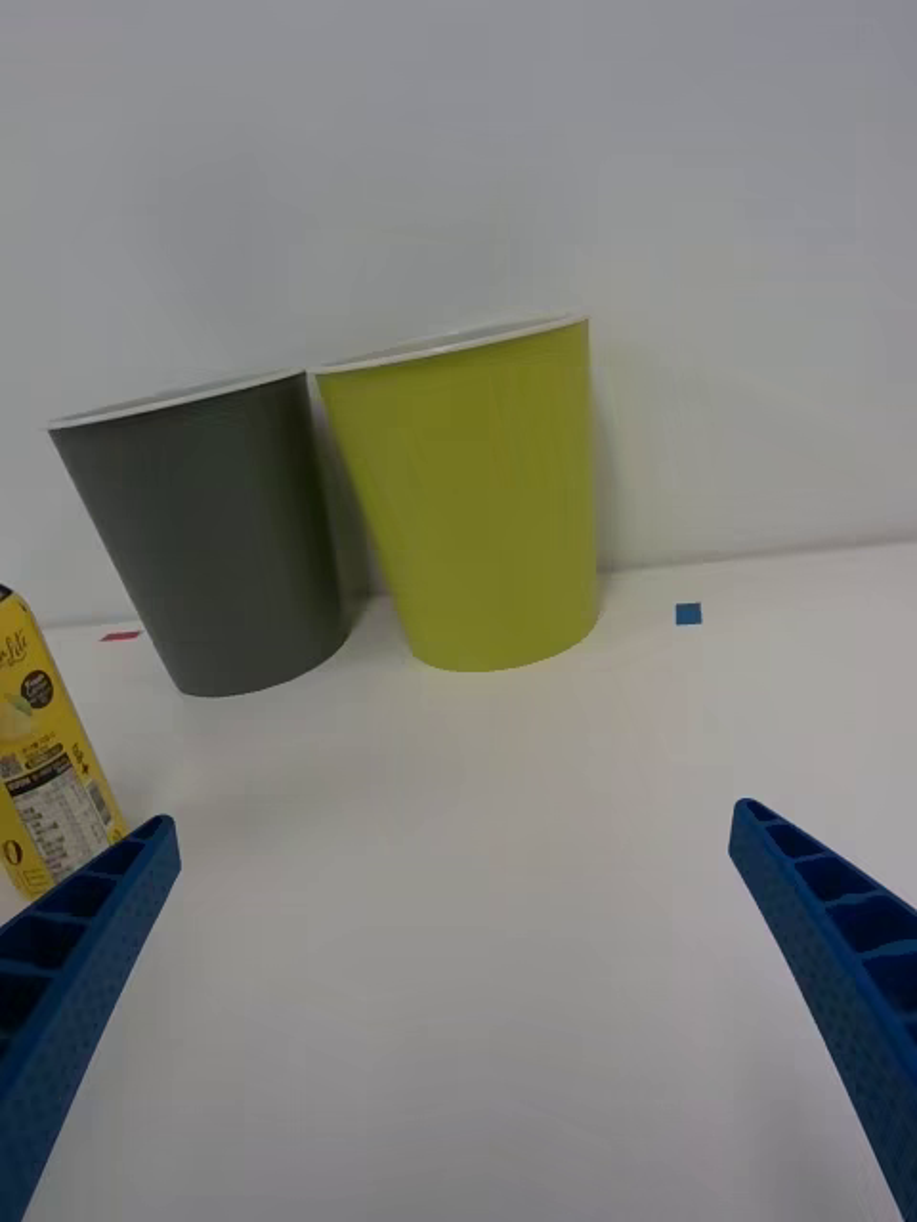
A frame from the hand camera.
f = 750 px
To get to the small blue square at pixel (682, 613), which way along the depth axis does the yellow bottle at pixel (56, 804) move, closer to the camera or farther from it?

farther

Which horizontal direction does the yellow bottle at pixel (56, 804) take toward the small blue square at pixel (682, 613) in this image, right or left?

right

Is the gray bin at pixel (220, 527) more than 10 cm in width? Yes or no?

Yes

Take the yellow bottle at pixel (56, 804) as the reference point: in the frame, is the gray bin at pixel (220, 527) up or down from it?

up

